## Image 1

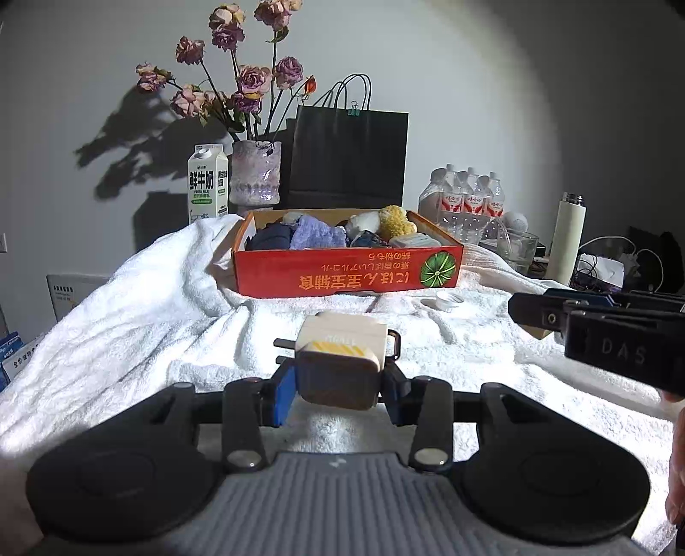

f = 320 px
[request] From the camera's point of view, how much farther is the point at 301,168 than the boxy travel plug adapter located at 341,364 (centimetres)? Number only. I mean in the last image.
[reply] 51.9
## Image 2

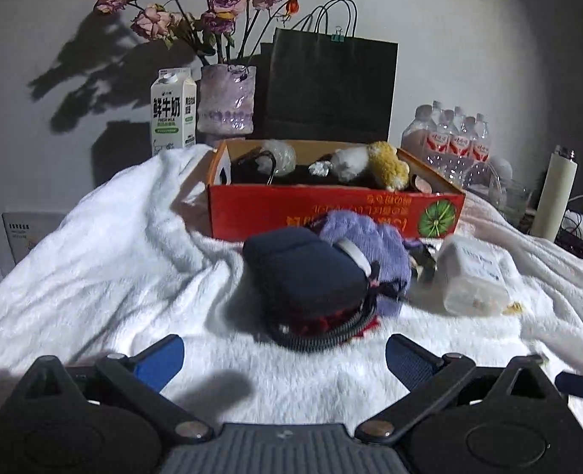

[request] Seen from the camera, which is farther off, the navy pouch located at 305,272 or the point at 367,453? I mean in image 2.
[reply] navy pouch located at 305,272
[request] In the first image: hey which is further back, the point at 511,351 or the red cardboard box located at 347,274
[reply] red cardboard box located at 347,274
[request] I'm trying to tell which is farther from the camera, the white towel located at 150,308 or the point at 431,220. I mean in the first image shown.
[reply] point at 431,220
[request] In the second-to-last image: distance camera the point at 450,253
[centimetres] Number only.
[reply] 43.3
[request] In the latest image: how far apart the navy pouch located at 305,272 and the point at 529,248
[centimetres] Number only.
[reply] 34.1
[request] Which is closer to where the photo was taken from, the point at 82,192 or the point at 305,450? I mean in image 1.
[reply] point at 305,450
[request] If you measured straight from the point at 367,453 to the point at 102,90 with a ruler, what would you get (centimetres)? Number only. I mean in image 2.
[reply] 90.1
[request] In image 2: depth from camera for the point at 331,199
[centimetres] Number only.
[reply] 34.5
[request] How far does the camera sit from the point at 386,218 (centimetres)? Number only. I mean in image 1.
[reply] 55.7
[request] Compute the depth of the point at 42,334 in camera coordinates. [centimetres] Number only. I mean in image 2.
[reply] 18.9
